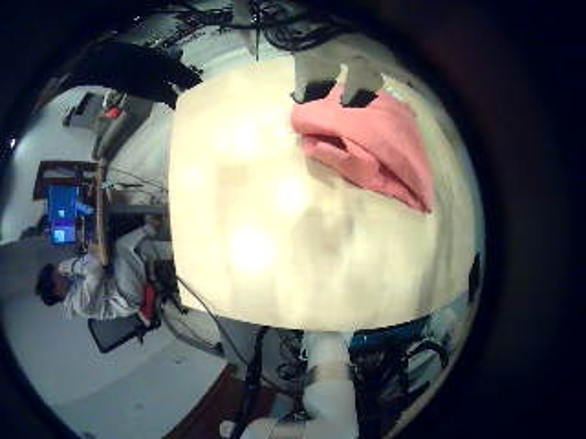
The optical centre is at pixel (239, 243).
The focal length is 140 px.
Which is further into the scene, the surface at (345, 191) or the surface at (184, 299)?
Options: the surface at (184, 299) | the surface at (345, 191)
the surface at (184, 299)
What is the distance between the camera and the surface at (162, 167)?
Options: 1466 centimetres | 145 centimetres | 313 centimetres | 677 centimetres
145 centimetres
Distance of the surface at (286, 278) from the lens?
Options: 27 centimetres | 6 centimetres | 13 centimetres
27 centimetres
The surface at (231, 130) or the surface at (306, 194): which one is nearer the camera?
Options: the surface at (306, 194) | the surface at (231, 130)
the surface at (306, 194)
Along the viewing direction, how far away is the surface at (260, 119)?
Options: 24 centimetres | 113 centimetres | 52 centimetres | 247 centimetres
24 centimetres
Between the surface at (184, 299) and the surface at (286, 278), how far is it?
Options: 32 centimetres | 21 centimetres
32 centimetres
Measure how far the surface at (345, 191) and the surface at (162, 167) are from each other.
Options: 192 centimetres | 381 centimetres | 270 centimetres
192 centimetres
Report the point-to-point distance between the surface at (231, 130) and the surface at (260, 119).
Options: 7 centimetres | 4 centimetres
7 centimetres
